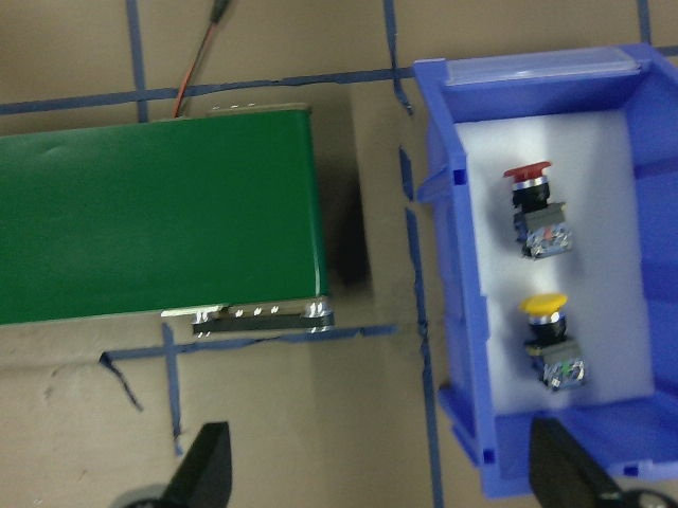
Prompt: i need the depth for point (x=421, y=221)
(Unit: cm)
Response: about 46.2 centimeters

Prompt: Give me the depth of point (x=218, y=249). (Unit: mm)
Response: about 390 millimeters

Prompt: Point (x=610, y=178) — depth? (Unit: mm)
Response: about 431 millimeters

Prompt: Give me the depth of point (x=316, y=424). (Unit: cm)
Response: about 46.7 centimeters

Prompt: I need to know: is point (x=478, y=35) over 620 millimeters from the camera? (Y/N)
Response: N

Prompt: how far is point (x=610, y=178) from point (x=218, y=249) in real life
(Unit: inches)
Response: about 13.4 inches

